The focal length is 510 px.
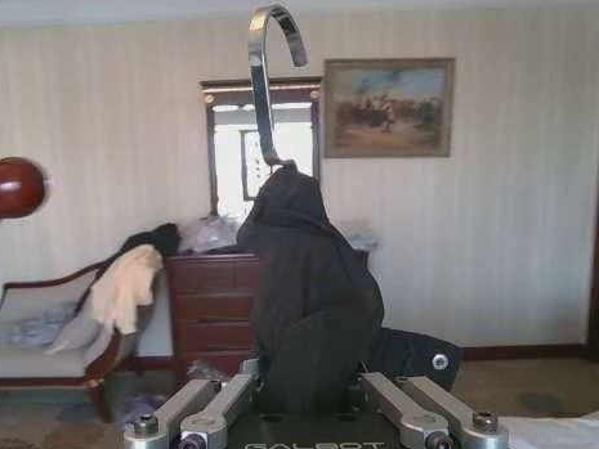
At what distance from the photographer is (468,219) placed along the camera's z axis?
344.0 cm

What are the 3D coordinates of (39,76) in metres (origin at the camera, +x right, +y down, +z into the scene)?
(-1.675, -0.952, 3.217)

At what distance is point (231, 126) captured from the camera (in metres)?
3.24

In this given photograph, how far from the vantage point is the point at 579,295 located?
138.91 inches

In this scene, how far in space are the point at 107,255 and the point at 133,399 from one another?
1.00 m

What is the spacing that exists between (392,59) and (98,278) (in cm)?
222.3

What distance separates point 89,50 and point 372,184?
201.0 centimetres

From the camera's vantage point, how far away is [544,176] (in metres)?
3.42

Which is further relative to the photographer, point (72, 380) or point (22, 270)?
point (22, 270)

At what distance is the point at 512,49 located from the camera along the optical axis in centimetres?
331.5

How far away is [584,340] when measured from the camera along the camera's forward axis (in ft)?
11.68

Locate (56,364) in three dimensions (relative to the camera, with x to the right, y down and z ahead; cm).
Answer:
(-133.4, 77.0, 266.1)

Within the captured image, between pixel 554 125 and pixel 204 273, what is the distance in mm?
2422

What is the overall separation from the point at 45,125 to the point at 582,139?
3.49 m

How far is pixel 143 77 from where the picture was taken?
3.24 metres

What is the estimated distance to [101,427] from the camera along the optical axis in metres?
2.65

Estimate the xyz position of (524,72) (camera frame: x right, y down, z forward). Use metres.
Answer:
(1.422, -0.957, 3.336)

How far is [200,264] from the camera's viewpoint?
9.488 ft

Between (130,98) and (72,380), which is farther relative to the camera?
(130,98)

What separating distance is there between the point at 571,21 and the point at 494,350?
2.18m
